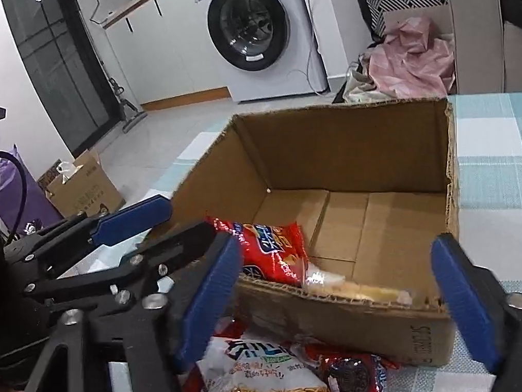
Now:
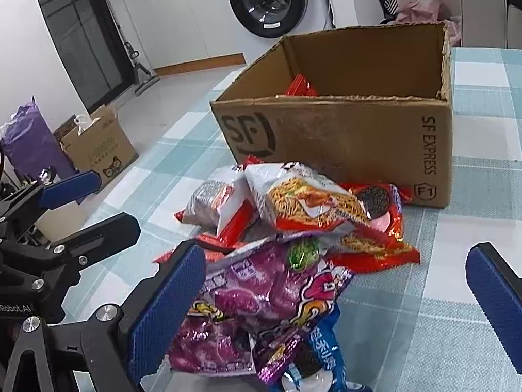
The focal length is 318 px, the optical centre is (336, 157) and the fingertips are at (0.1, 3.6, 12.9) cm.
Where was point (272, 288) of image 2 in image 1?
out of view
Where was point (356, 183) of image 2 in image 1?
[331, 346]
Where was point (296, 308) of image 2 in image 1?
out of view
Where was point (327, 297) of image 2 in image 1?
out of view
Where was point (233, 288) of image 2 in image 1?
out of view
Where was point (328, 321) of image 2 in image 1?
out of view
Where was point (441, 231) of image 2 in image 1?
out of view
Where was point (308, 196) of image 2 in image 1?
out of view
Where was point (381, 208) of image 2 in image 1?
[360, 391]
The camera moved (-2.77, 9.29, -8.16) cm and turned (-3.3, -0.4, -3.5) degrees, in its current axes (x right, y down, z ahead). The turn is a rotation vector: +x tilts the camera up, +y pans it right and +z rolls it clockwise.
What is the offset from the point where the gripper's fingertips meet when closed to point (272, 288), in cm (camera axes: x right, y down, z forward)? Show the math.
Match in image 1: out of view, so can't triangulate
Estimated depth: about 15.0 cm
Right of the camera: about -3.2 cm
Down from the camera: about 6.6 cm
From the fingertips = (right, down, depth) - fingertips = (-3.2, 6.6, 15.0) - (0.1, 3.6, 12.9) = (-3.3, 3.0, 2.1) cm
Would the fingertips close on that exact spot? no
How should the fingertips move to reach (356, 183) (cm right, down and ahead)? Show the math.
Match in image 1: (331, 346)
Lens distortion: too large to triangulate
Estimated depth: about 27.5 cm
Right of the camera = (x - centre x) * depth / focal length = (356 - 336) * 27.5 / 318 = 1.7 cm
Down from the camera = (y - centre y) * depth / focal length = (183 - 157) * 27.5 / 318 = 2.2 cm
From the fingertips = (right, down, depth) - fingertips = (1.7, 2.2, 27.5) - (0.1, 3.6, 12.9) = (1.6, -1.4, 14.6) cm
Would the fingertips close on that exact spot? no
